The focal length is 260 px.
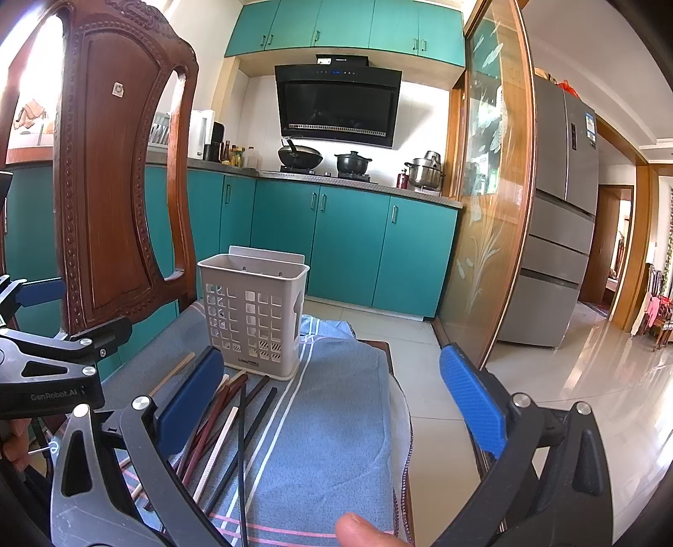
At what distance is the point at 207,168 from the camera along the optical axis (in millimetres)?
1024

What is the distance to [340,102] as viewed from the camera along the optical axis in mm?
1604

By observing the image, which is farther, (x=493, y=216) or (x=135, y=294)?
(x=493, y=216)

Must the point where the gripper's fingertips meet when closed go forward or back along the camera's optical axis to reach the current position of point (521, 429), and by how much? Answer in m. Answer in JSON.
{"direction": "back", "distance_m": 0.079}

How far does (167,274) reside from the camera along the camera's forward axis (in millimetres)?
912

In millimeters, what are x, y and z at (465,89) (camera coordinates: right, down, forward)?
(952, -1318, 1328)

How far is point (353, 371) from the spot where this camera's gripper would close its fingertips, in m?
0.266

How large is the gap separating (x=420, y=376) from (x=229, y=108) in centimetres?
234.6

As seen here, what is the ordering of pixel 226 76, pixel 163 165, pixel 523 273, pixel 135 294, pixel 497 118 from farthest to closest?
1. pixel 226 76
2. pixel 523 273
3. pixel 497 118
4. pixel 163 165
5. pixel 135 294

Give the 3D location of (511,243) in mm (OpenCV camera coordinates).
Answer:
(653, -109, 782)

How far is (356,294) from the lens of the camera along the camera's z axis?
1657mm

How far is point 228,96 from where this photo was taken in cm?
156.9

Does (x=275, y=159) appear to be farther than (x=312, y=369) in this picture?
Yes

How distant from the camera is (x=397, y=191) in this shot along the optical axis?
1439 mm

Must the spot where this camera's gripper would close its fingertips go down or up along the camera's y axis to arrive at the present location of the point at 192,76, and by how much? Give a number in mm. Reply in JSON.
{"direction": "up", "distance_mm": 448}

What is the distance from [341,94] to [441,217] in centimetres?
112.8

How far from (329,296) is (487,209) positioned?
3.570 feet

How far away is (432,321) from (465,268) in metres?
0.506

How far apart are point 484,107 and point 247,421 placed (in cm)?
167.6

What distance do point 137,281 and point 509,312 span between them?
1.762 metres

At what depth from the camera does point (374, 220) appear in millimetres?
1511

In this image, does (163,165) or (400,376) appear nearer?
(163,165)

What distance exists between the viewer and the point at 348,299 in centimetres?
167.5

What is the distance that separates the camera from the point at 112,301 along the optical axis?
260 millimetres

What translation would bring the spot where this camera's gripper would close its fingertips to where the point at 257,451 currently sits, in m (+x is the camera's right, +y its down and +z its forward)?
(-0.081, 0.152, 0.091)

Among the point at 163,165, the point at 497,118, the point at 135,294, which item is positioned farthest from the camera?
the point at 497,118

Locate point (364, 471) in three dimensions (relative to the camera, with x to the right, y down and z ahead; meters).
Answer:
(0.032, 0.201, 0.206)
